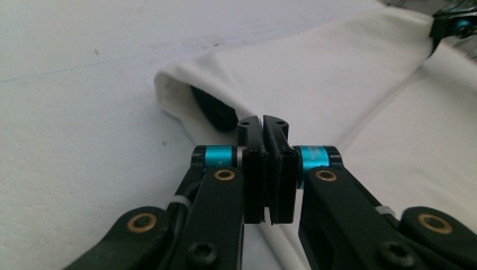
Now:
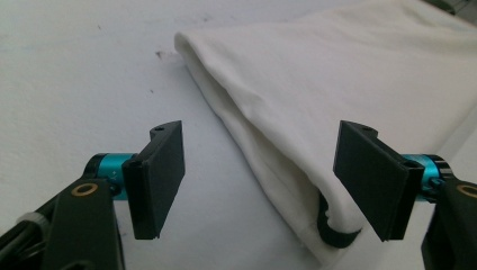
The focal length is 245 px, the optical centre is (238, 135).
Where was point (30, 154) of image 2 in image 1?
[15, 245]
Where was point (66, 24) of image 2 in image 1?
[57, 47]
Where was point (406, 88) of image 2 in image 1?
[420, 131]
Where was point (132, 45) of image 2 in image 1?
[136, 78]
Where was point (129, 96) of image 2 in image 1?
[138, 149]
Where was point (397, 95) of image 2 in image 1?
[414, 140]
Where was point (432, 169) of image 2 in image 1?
on the gripper
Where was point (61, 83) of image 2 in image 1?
[53, 133]
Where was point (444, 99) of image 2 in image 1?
[456, 144]
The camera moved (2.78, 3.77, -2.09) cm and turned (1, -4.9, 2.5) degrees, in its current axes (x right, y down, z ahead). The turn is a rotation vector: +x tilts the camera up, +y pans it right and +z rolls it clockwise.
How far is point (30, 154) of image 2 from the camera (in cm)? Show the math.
In image 1: (15, 245)
Lens distortion: small
Corrected for the turn = (15, 245) rotated by (-1, 4.9, -2.5) degrees = (54, 251)
Parallax in y = 251 - 154 = 97 px
Pixels from centre = 251 - 135 = 116 px
Depth = (focal length × move down - pixels from centre × move ahead) / parallax = (245 × 3.77 - 116 × (-2.09)) / 97 = (923.65 - (-242.44)) / 97 = 1166.09 / 97 = 12.0 cm
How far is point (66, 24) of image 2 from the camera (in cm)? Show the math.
In image 1: (57, 47)
Lens distortion: small
Corrected for the turn = (57, 47) rotated by (-1, 4.9, -2.5) degrees = (85, 64)
Parallax in y = 64 - 24 = 40 px
Pixels from centre = 64 - 135 = -71 px
Depth = (focal length × move down - pixels from centre × move ahead) / parallax = (245 × 3.77 - (-71) × (-2.09)) / 40 = (923.65 - 148.39) / 40 = 775.26 / 40 = 19.4 cm
